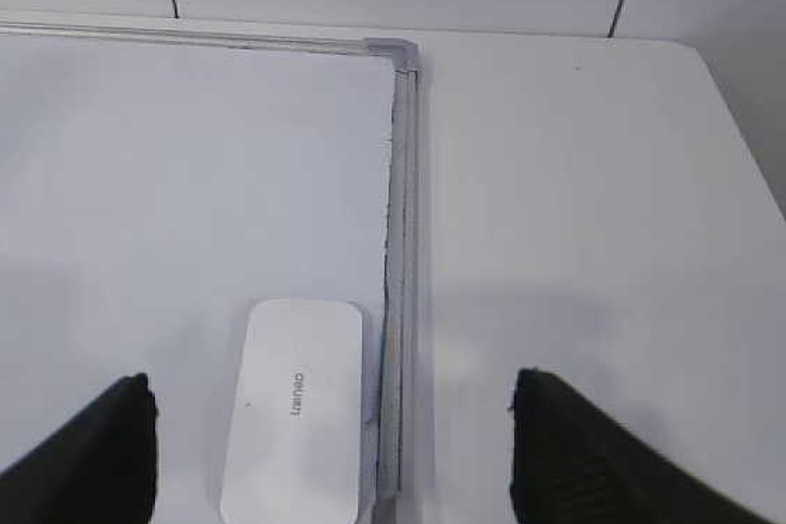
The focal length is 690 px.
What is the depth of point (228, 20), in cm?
64.4
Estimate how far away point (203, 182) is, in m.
0.49
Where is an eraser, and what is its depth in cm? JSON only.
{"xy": [296, 420], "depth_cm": 34.9}
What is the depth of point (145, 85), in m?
0.56
